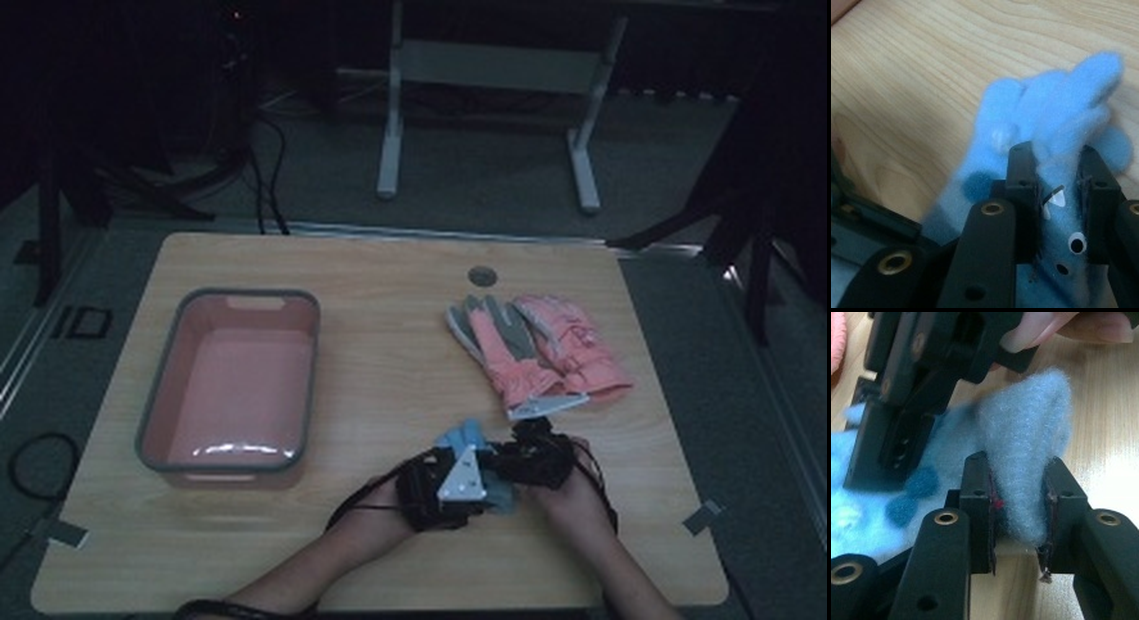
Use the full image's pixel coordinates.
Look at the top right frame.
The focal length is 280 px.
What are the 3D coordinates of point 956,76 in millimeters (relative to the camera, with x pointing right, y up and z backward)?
(-16, 45, -164)

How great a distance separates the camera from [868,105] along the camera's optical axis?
18.1 cm

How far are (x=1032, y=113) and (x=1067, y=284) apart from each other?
0.183 feet

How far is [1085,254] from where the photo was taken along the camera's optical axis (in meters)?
0.074

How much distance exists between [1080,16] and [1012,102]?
0.277 ft

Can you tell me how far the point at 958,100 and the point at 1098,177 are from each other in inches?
3.94

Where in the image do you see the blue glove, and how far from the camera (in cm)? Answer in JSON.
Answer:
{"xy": [1053, 102], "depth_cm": 8.8}

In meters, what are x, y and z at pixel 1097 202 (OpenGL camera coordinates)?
(0.029, -0.013, -0.069)

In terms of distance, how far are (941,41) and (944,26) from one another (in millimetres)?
14

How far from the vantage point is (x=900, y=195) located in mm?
143

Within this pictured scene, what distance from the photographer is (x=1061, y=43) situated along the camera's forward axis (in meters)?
0.145

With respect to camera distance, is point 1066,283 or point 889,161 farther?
point 889,161

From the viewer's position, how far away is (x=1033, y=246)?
75 millimetres

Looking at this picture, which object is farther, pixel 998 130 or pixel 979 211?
pixel 998 130

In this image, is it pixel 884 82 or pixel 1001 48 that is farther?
pixel 884 82

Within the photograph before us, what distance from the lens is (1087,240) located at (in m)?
0.072

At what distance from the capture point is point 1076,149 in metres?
0.081

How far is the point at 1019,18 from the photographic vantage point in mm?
165
